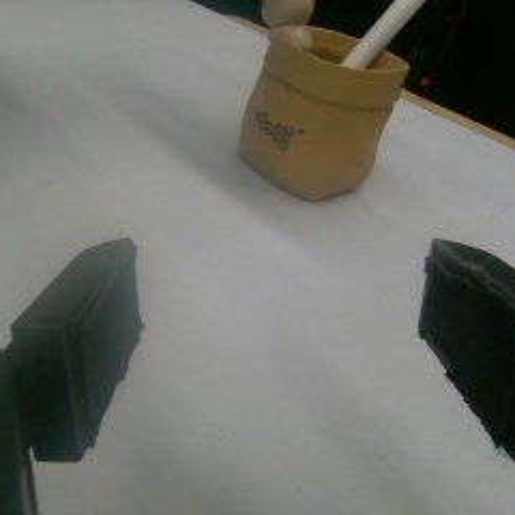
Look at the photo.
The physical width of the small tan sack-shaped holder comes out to 7.5 cm.
